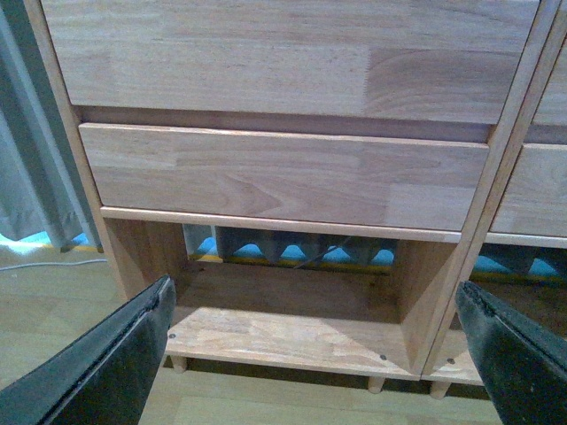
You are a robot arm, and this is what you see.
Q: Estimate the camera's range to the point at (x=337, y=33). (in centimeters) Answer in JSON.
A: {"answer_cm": 38.2}
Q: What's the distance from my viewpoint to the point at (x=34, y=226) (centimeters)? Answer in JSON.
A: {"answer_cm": 121.2}
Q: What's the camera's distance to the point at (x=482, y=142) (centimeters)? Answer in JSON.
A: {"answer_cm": 43.7}
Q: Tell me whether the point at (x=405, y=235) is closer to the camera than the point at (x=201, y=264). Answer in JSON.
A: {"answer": true}
